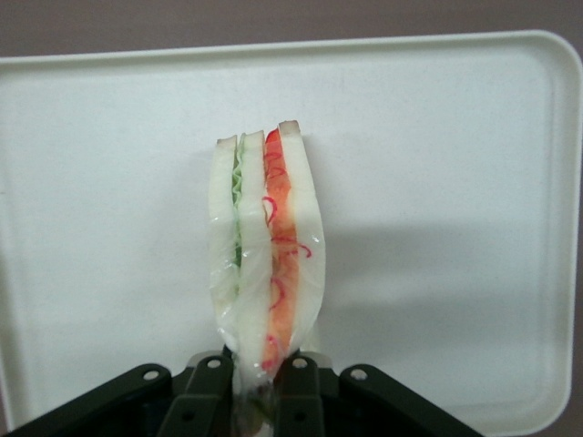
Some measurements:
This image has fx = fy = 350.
(1) Where in the image can you see the sandwich?
Solution: (266, 247)
